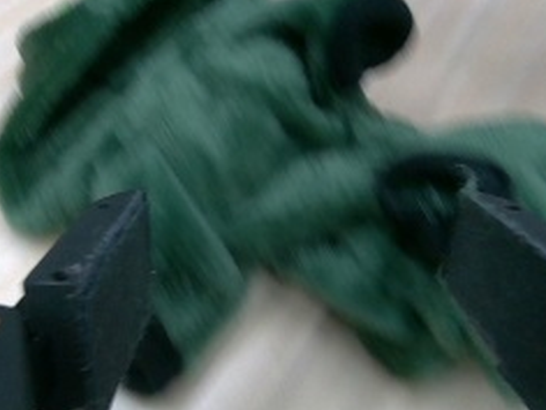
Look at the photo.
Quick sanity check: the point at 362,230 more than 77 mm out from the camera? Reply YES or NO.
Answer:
YES.
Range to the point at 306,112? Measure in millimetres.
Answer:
163
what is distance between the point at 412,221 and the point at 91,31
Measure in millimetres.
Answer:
136
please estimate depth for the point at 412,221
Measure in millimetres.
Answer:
135
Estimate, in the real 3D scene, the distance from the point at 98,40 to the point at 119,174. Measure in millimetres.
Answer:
57
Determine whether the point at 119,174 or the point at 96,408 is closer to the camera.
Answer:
point at 96,408
